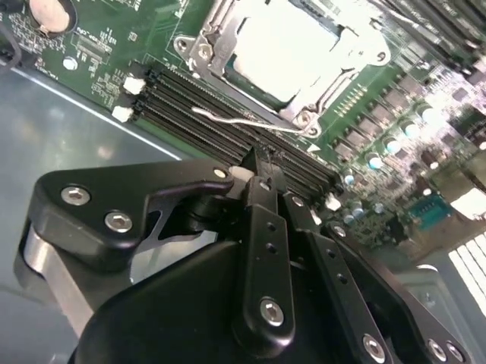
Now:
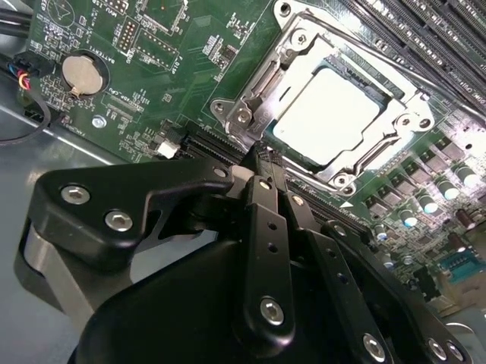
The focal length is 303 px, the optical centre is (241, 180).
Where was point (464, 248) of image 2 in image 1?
[430, 192]
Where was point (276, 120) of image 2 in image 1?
[236, 55]
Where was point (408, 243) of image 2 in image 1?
[378, 189]
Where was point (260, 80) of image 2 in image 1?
[216, 12]
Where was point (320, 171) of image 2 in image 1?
[283, 108]
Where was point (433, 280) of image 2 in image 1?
[403, 228]
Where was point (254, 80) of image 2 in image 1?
[211, 12]
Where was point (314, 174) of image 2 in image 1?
[278, 113]
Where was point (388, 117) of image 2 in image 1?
[344, 49]
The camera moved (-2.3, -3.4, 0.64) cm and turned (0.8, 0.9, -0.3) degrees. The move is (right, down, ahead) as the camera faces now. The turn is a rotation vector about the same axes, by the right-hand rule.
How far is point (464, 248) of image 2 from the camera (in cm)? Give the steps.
Same point in image 1: (430, 192)
Lens distortion: small
Without the rotation = (430, 192) rotated by (-0.8, -0.9, 0.3) degrees = (424, 197)
Parallax in y = 197 − 248 = -51 px
Pixels from centre = 197 − 180 = 17 px
Depth = (focal length × move down − pixels from centre × move ahead) / parallax = (303 × (-3.4) − 17 × 0.64) / (-51) = (-1030.2 − 10.88) / (-51) = -1041.08 / (-51) = 20.4 cm
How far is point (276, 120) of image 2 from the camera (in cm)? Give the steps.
Same point in image 1: (236, 55)
Lens distortion: small
Without the rotation = (236, 55) rotated by (-0.8, -0.9, 0.3) degrees = (232, 60)
Parallax in y = 60 − 120 = -60 px
Pixels from centre = 60 − 180 = -120 px
Depth = (focal length × move down − pixels from centre × move ahead) / parallax = (303 × (-3.4) − (-120) × 0.64) / (-60) = (-1030.2 − (-76.8)) / (-60) = -953.4 / (-60) = 15.9 cm
